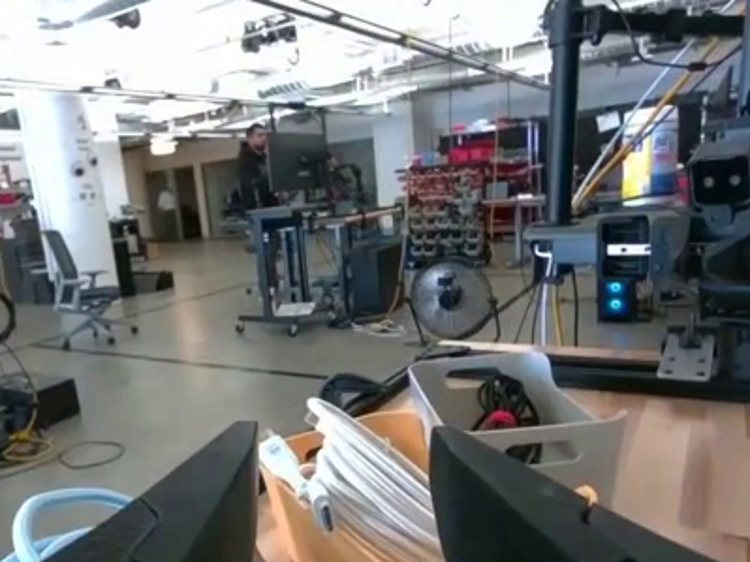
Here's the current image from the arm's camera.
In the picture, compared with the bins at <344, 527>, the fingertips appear higher.
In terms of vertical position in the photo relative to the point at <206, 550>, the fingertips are further up.
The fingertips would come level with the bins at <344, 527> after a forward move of 8in.
